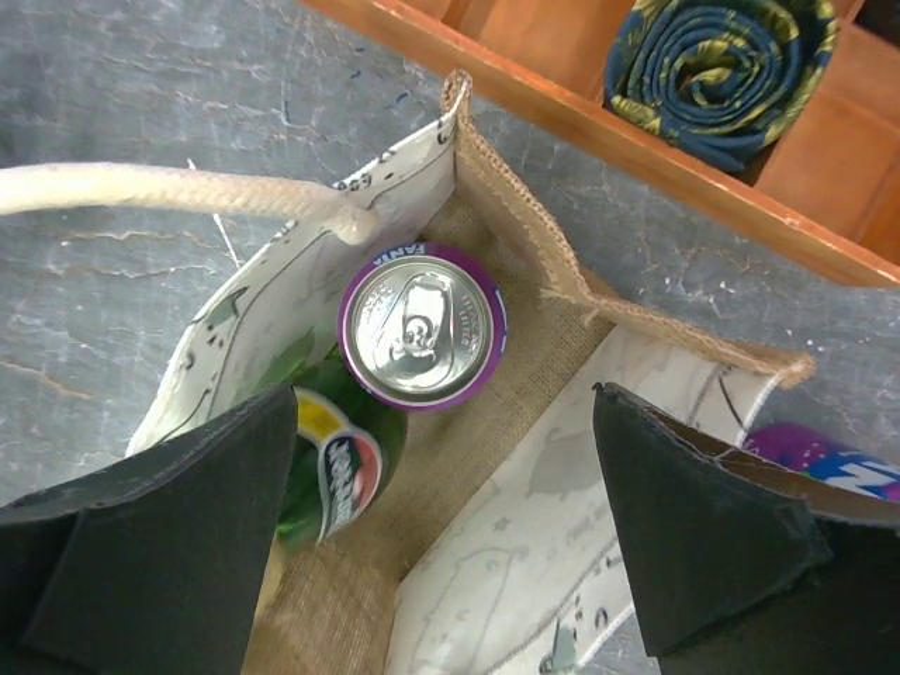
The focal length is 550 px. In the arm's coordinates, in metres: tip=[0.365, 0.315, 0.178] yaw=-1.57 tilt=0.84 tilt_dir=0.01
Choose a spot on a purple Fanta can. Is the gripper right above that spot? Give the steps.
Purple Fanta can: pixel (792, 446)
Spot straight below the gripper: (445, 380)
Gap right in the image ≈ 0.176 m
Gap up in the image ≈ -0.043 m
Image right, in the arm's axes = (cos(yaw), sin(yaw)) = (cos(-1.57), sin(-1.57)) = (0.001, -1.000)
Image up, in the arm's axes = (-sin(yaw), cos(yaw)) = (1.000, 0.001)
Move = gap right · image right + gap up · image up = 0.176 · (0.001, -1.000) + (-0.043) · (1.000, 0.001) = (-0.043, -0.176) m
New position = tip + move = (0.365, 0.315) + (-0.043, -0.176) = (0.322, 0.139) m
Length of the move = √((-0.043)² + (-0.176)²) = 0.181 m
Lined up (within 0.02 m)? 0.181 ≥ 0.02, so no
